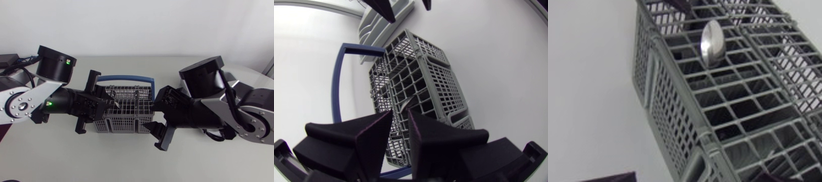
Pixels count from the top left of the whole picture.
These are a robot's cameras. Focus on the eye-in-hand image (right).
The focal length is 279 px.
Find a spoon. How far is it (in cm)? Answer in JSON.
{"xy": [712, 40], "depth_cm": 19.3}
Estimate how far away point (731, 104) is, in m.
0.184
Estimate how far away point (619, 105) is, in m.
0.305
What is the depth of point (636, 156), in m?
0.274
